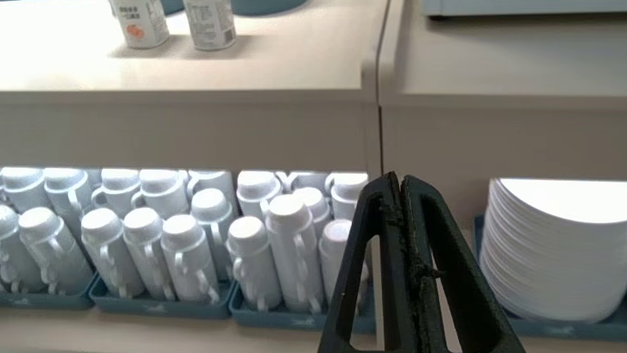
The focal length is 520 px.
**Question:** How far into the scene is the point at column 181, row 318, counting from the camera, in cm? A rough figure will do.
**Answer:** It's roughly 93 cm from the lens.

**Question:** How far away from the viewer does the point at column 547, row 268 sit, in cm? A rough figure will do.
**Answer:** 74 cm or so.

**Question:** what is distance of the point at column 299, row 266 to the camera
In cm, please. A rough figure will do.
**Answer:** Estimated at 82 cm.

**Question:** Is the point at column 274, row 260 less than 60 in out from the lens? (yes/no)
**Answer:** yes

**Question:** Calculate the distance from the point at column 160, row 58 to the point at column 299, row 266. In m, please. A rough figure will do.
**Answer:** My estimate is 0.38 m.

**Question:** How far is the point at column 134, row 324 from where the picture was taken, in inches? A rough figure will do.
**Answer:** 37 in or so.

